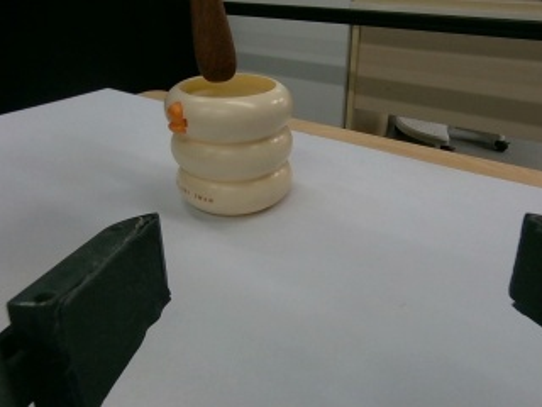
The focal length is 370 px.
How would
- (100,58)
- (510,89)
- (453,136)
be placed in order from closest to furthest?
(100,58), (510,89), (453,136)

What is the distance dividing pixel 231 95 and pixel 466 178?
24.8 cm

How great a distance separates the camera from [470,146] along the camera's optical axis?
185.2 cm

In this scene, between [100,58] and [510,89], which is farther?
[510,89]

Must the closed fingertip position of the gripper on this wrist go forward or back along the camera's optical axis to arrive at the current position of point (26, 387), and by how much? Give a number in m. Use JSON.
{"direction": "back", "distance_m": 0.050}

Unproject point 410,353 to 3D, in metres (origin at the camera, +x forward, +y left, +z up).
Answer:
(0.196, -0.077, -0.083)

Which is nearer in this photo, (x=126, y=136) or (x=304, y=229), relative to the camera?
(x=304, y=229)

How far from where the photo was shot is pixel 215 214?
31.3 cm

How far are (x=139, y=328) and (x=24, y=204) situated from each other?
0.323 metres

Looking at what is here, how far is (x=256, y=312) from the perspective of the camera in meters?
0.225

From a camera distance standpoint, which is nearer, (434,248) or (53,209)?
(434,248)

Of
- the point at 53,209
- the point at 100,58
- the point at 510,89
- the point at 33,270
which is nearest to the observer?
the point at 33,270

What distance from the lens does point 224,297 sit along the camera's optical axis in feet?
0.779

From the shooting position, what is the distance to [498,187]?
347mm

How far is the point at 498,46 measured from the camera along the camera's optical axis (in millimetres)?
1122

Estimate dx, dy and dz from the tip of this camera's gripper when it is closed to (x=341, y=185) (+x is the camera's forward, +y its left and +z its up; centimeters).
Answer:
(24.7, -5.1, 2.4)

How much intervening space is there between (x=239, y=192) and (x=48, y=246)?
147 millimetres

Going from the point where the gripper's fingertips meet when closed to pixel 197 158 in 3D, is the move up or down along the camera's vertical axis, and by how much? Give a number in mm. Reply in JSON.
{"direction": "up", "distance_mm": 41}

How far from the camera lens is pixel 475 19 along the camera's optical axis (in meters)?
0.891

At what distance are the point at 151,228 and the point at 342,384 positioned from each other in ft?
0.475

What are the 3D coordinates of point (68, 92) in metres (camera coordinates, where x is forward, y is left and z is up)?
(0.942, 0.491, 0.271)

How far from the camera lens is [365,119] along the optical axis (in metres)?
1.688

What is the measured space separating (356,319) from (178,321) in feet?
0.347

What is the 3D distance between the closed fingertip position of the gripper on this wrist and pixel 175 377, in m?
0.134

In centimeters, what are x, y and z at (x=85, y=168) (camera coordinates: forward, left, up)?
(40.0, 19.1, 3.6)

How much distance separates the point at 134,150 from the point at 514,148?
2031 mm

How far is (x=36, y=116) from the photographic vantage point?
549 millimetres
